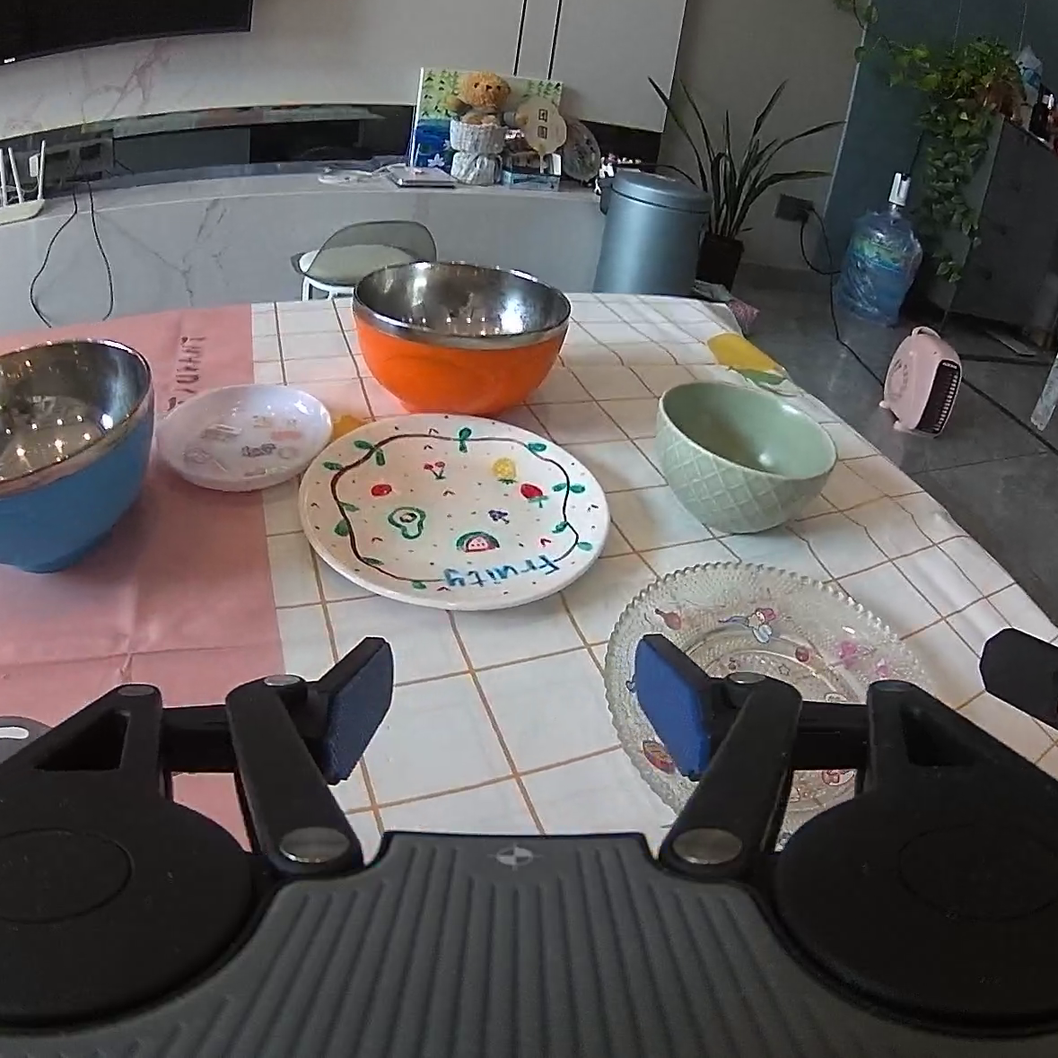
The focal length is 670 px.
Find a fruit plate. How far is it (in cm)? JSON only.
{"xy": [454, 511], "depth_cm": 31.0}
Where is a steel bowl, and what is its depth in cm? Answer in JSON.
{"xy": [28, 453], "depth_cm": 24.8}
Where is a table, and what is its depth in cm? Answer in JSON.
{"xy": [690, 323], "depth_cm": 58.0}
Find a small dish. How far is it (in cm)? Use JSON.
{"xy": [243, 437], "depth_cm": 34.1}
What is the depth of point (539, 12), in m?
1.412
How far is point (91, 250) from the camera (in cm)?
118.3
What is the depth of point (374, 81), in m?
1.408
